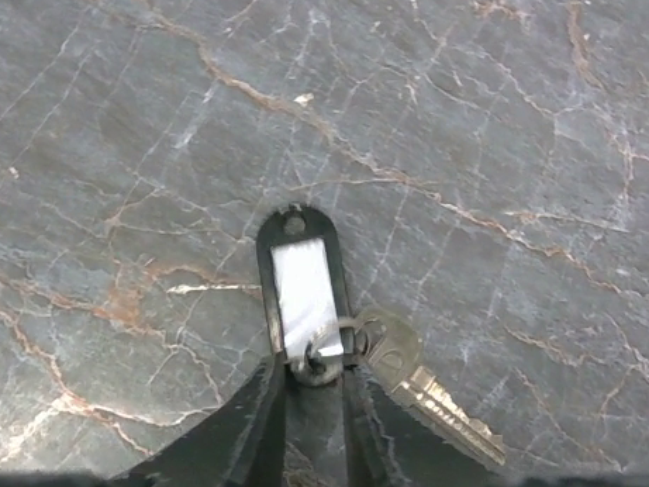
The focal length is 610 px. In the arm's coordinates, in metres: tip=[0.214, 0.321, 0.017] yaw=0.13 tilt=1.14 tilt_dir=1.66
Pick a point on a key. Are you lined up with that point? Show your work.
Key: at (411, 384)
Spot straight below the gripper: (312, 369)
Error right in the picture ~ 0.027 m
Error up in the picture ~ -0.003 m
Picture right, in the arm's axes = (cos(yaw), sin(yaw)) = (cos(0.13), sin(0.13)) = (0.992, 0.130)
Picture up, in the arm's axes = (-sin(yaw), cos(yaw)) = (-0.130, 0.992)
Move = error right * picture right + error up * picture up = 0.027 * (0.992, 0.130) + (-0.003) * (-0.130, 0.992) = (0.027, 0.001) m
New position = tip + move = (0.214, 0.321) + (0.027, 0.001) = (0.241, 0.322) m
Distance to move = sqrt(0.027**2 + 0.001**2) = 0.027 m
Lined up (within 0.02 m)? 0.027 >= 0.02, so no
